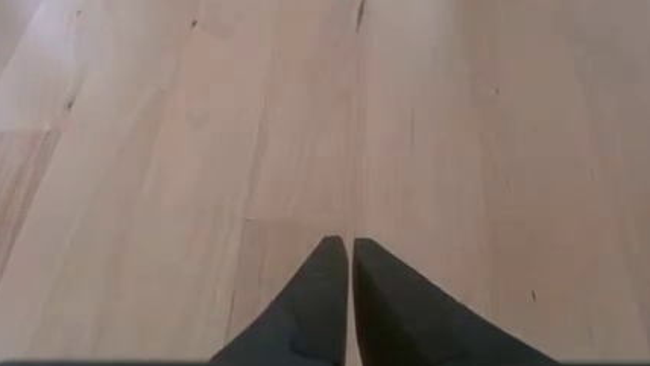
Tell me the distance from the viewpoint to the spot at <17, 236>. Answer in centimetres. No need to be exact. Return JSON.
Answer: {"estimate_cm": 20}
Roughly how much farther back than the spot at <293, 272> is the spot at <553, 25>? Answer in centimetres. No need to be exact. Return JSON.
Answer: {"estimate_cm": 6}
which of the spot at <222, 49> and the spot at <438, 132> does the camera see from farther away
Return JSON.
Answer: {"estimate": "spot at <222, 49>"}
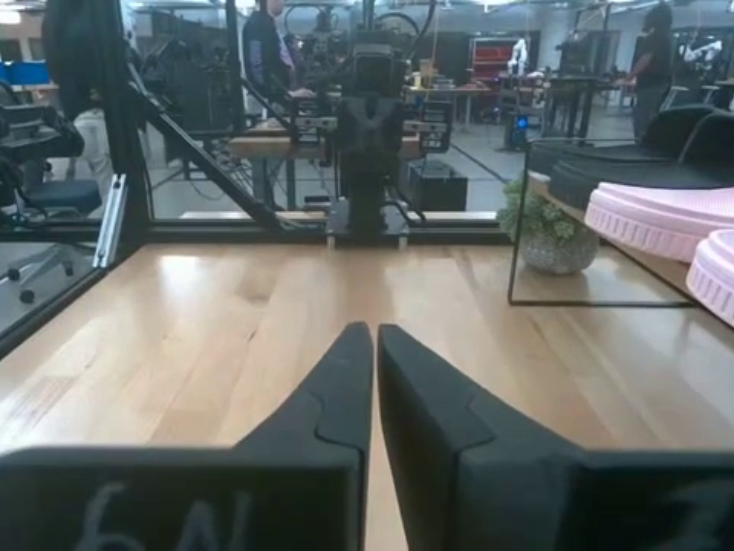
Tell me the distance from the viewpoint to the spot at <135, 170>. Answer in centimetres. No need to be exact. Return JSON.
Answer: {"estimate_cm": 72}
Roughly how much farther back than the spot at <595, 204> is the spot at <537, 72>? Answer in centimetres. No need to be exact. Return JSON.
Answer: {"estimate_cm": 463}
which of the spot at <451, 286> and the spot at <464, 485> does the camera see from farther away
Return JSON.
Answer: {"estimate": "spot at <451, 286>"}
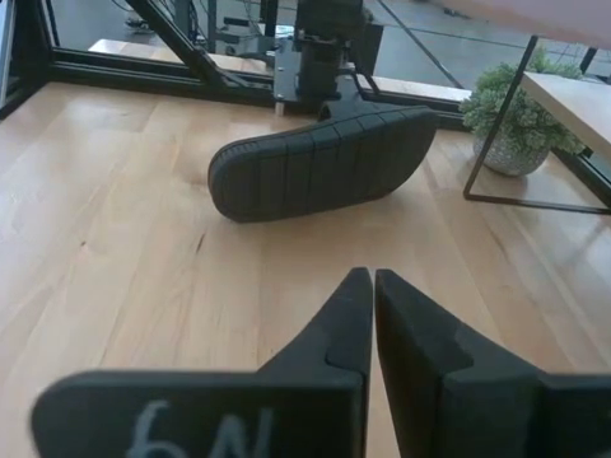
Tell me the distance from the viewpoint to the spot at <424, 415>. Answer in centimetres. No need to be exact. Return JSON.
Answer: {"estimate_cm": 7}
which of the spot at <21, 402> and the spot at <252, 256> does the camera see from farther away
Return JSON.
Answer: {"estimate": "spot at <252, 256>"}
